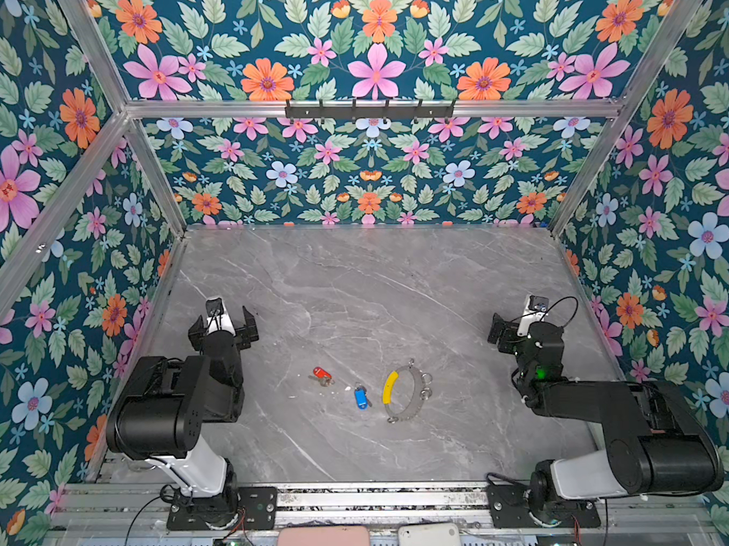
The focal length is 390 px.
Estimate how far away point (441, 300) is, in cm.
107.4
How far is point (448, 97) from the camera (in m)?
0.950
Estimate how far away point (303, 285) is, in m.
1.098
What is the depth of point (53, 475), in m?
0.756
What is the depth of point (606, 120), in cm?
98.4
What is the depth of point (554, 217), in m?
1.238
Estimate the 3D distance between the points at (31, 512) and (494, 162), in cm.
127.5
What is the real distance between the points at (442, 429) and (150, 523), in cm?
59.7
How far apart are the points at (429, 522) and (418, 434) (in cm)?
16.2
